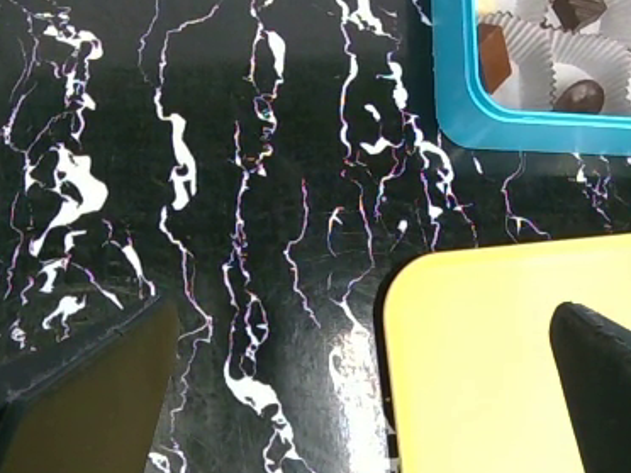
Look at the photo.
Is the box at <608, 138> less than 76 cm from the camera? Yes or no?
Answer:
yes
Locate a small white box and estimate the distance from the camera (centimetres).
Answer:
I can't find the small white box in this picture.
